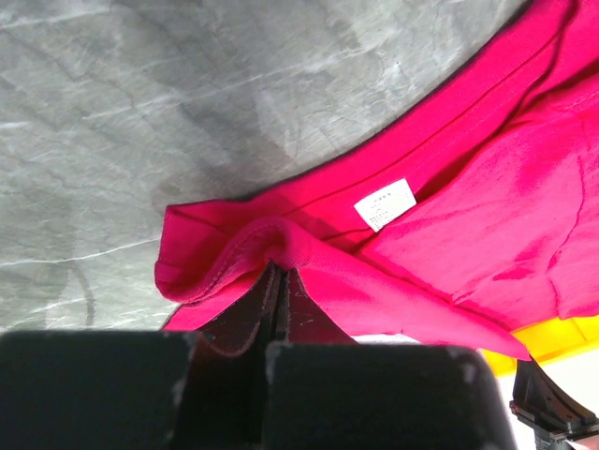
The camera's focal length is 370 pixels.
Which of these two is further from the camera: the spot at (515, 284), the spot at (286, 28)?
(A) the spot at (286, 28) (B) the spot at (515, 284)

(B) the spot at (515, 284)

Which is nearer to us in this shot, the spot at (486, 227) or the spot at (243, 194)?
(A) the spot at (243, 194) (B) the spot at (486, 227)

(A) the spot at (243, 194)

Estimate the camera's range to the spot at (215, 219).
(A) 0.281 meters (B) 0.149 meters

(B) 0.149 meters

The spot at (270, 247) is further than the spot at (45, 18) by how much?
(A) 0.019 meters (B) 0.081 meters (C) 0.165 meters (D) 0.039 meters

(B) 0.081 meters

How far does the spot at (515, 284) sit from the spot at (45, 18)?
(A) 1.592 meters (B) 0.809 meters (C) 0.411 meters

(C) 0.411 meters

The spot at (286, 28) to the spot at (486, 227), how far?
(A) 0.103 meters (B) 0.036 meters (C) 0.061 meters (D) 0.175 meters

(D) 0.175 meters

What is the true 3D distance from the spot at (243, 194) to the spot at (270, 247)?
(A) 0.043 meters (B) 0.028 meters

(B) 0.028 meters

